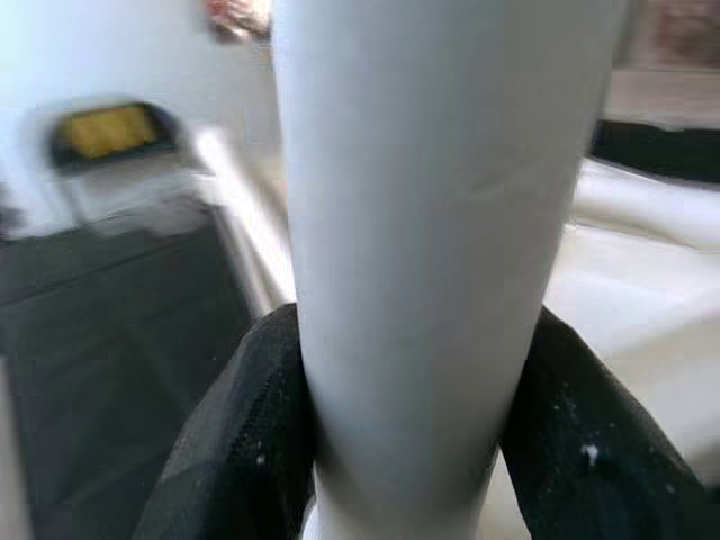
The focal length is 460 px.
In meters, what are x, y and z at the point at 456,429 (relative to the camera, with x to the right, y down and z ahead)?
(0.013, 0.023, 0.064)

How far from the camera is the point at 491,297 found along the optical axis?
0.056 meters

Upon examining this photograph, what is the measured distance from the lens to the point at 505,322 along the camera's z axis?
0.190ft

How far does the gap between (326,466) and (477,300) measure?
0.040 metres

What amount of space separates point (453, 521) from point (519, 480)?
0.015m

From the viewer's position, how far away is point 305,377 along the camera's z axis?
69 mm

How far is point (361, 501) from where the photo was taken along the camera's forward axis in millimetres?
73

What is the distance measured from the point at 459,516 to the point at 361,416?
31 mm

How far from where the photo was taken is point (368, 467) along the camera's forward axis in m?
0.068

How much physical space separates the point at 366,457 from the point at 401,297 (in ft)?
0.092

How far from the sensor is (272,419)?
6.1 centimetres

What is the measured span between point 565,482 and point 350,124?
0.054 metres

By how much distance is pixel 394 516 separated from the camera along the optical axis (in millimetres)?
73

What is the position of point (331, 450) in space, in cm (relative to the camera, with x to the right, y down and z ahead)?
(-0.5, 2.9, 7.1)

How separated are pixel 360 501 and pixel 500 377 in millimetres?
31

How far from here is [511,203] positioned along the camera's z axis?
0.053m

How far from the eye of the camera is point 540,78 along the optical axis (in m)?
0.050

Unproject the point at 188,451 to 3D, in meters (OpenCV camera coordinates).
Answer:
(-0.022, 0.024, 0.059)
